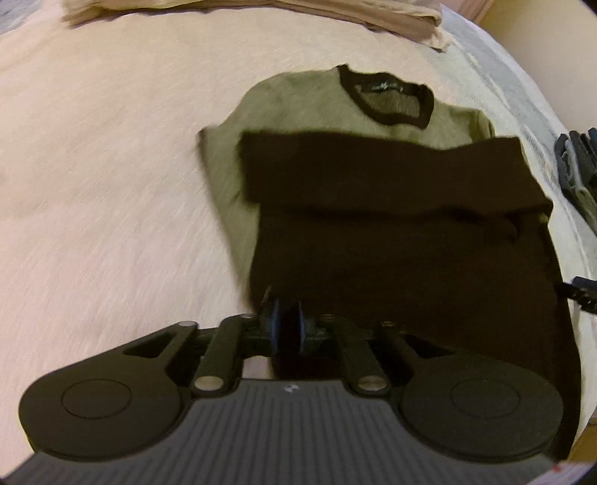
point 258,172 vs point 113,224 nearer camera: Point 113,224.
depth of point 85,164: 16.4 centimetres.
point 87,113 distance to camera: 17.9 centimetres.
point 87,113 ↔ point 327,197 distance: 23.4 centimetres.
Distance (point 113,224, point 85,164): 6.5 centimetres.
point 322,273 distance from lens: 18.5 centimetres.
sensor-to-point 77,227 distance: 14.8 centimetres.
